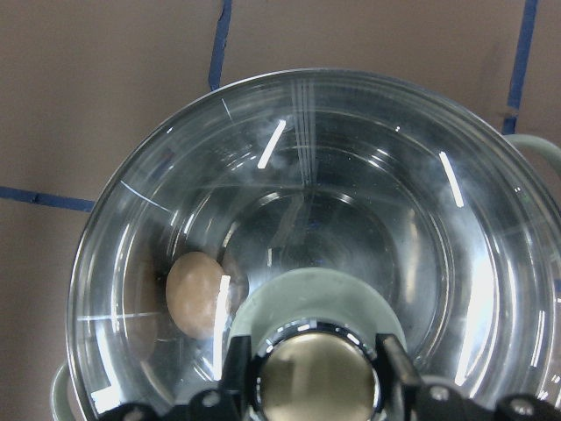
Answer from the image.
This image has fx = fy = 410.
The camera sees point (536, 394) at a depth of 0.193 meters.
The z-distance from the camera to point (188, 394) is 0.236 meters.
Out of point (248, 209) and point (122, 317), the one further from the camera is point (248, 209).
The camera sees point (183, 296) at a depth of 0.255 meters.
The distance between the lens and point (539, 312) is 0.195 meters.
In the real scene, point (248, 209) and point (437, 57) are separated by 0.197 meters, point to point.
